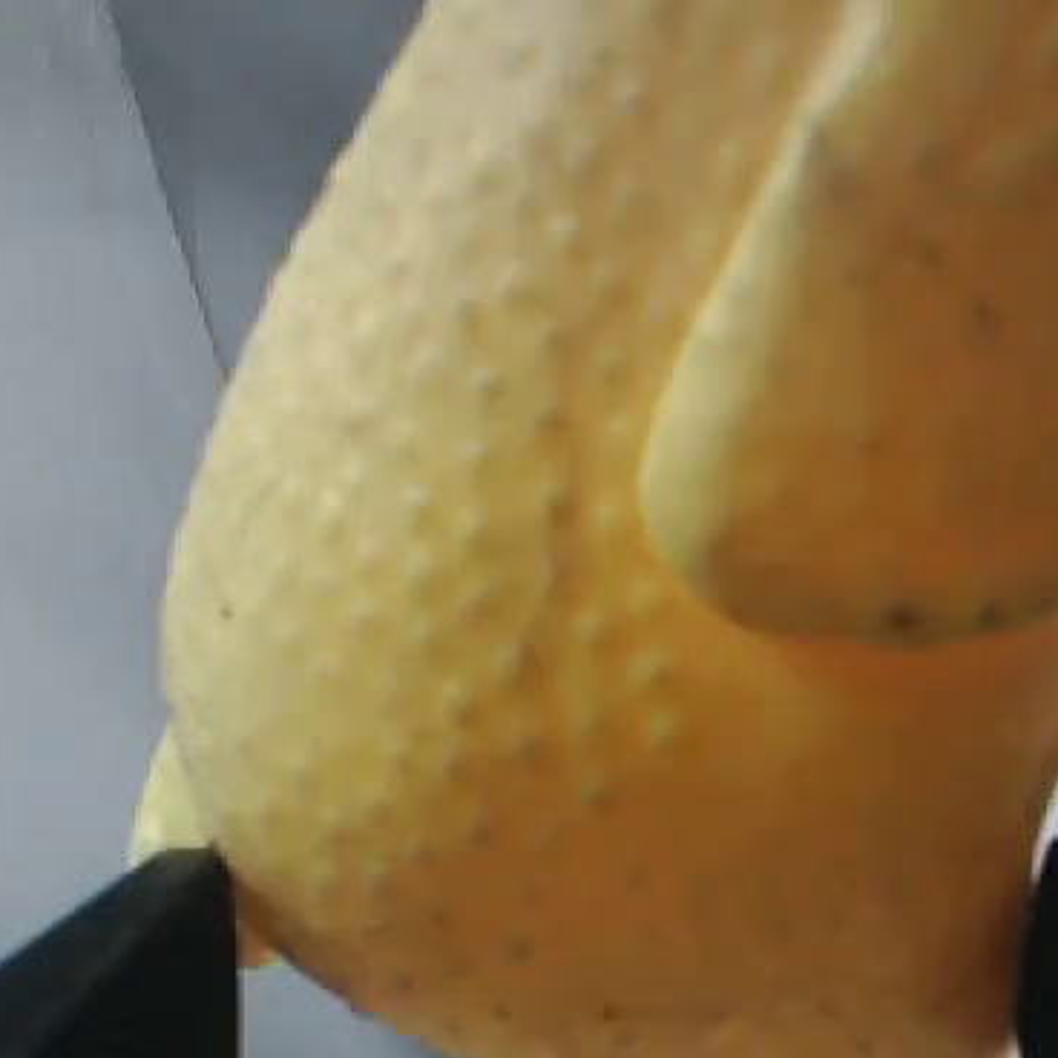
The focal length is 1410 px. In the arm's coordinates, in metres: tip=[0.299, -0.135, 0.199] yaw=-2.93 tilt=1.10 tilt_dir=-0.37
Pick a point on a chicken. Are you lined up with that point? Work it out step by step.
Chicken: at (737, 395)
Spot straight below the gripper: (642, 1003)
Offset right in the image ~ 0.040 m
Offset up in the image ~ 0.039 m
Image right, in the arm's axes = (cos(yaw), sin(yaw)) = (cos(-2.93), sin(-2.93)) = (-0.978, -0.210)
Image up, in the arm's axes = (-sin(yaw), cos(yaw)) = (0.210, -0.978)
Move = offset right * image right + offset up * image up = 0.040 * (-0.978, -0.210) + 0.039 * (0.210, -0.978) = (-0.031, -0.047) m
New position = tip + move = (0.299, -0.135) + (-0.031, -0.047) = (0.268, -0.182) m
Length of the move = sqrt((-0.031)**2 + (-0.047)**2) = 0.056 m
Lined up (within 0.02 m)? 0.056 >= 0.02, so no
